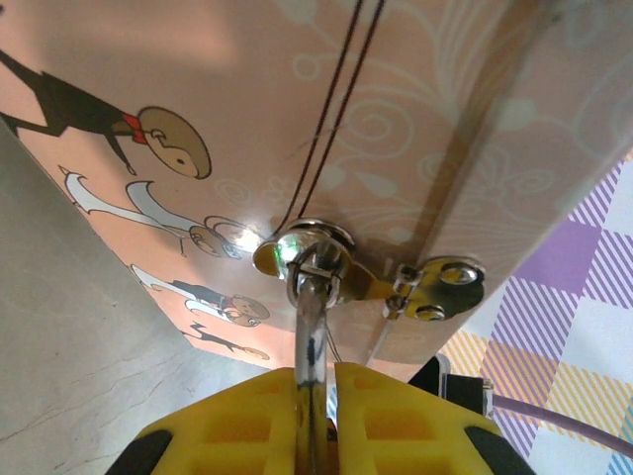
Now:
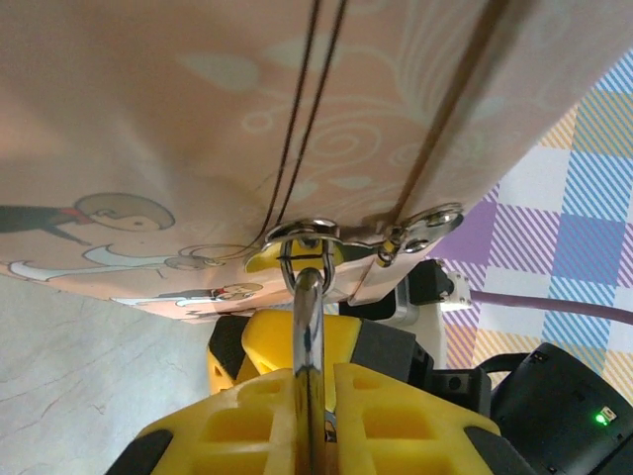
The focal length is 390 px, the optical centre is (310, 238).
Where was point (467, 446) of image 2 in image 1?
on the gripper
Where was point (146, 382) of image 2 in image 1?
[228, 368]
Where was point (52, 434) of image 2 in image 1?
[154, 413]
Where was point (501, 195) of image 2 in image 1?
[609, 221]
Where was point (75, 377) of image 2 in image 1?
[178, 360]
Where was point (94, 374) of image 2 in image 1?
[192, 358]
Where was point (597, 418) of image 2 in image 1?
out of view
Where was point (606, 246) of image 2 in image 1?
out of view
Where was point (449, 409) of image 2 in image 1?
on the gripper
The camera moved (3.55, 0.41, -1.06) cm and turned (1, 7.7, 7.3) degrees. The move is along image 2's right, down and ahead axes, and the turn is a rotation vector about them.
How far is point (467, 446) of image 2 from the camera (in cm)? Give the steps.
Match in image 1: it moves with the camera, so can't triangulate
Estimated depth ≈ 5.7 cm
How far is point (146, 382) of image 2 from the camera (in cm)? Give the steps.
Match in image 1: (228, 368)
Lens distortion: small
Without the rotation = (228, 368) rotated by (-1, -7.7, -7.3) degrees = (189, 394)
Parallax in x = 189 − 146 = 43 px
Pixels from centre = 189 − 310 = -121 px
Depth = (focal length × move right − pixels from centre × move ahead) ÷ parallax = (390 × 3.55 − (-121) × (-1.06)) ÷ 43 = (1384.5 − 128.26) ÷ 43 = 1256.24 ÷ 43 = 29.2 cm
